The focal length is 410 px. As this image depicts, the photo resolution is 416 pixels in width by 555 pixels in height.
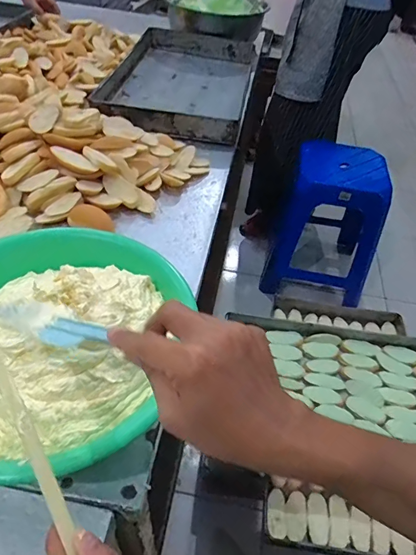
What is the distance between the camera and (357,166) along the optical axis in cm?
126.6

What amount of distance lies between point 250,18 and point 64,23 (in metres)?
0.66

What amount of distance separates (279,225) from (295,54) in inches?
23.38

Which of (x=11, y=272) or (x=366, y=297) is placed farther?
(x=366, y=297)

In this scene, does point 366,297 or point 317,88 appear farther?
point 366,297

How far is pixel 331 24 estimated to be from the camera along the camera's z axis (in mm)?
1211

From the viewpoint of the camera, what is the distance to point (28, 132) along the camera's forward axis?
0.77 m

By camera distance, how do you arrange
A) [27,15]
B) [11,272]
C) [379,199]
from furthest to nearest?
[27,15] → [379,199] → [11,272]

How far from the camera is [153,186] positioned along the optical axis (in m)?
0.80

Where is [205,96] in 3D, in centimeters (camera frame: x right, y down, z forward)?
(-0.6, -50.9, 114.3)

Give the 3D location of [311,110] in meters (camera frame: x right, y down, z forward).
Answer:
(0.344, -0.557, 1.349)

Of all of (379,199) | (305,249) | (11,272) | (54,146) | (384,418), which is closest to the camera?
(11,272)

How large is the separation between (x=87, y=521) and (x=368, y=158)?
124.2 cm

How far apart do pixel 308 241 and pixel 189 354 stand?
1.58 meters

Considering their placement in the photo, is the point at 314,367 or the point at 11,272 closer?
the point at 11,272

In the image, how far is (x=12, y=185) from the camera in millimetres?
725

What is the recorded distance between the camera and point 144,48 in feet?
4.24

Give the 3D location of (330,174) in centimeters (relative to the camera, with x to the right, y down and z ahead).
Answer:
(37.7, -31.7, 124.3)

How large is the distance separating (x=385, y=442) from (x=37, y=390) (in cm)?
30.5

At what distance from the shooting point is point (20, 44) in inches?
39.63

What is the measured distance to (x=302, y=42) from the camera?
1273 mm

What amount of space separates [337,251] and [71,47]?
1201mm

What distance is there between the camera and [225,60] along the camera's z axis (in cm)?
139.0
